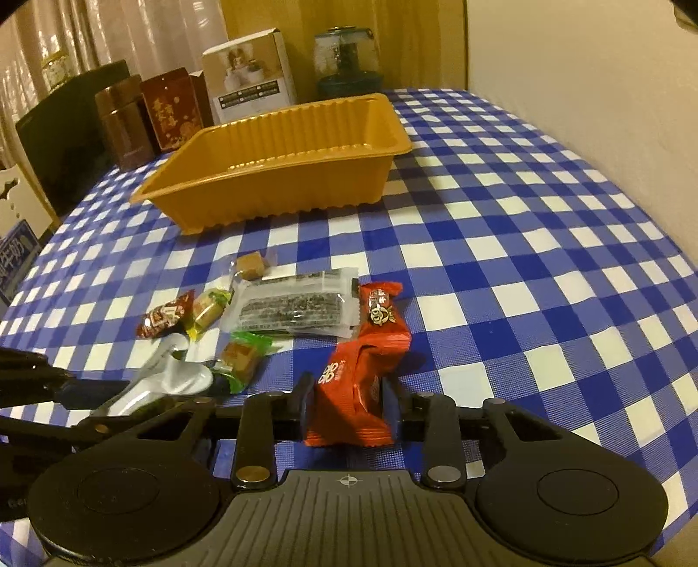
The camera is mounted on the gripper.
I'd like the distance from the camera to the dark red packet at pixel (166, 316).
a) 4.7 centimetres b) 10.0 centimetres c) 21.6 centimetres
c
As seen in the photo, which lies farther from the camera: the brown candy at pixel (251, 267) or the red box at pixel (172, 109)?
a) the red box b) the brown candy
a
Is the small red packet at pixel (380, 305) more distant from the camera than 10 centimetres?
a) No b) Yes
b
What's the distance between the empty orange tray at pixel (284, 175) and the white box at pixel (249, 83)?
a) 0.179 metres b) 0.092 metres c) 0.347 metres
c
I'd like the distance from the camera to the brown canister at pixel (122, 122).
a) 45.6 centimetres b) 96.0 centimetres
a
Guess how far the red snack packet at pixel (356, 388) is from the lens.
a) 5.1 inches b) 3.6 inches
a
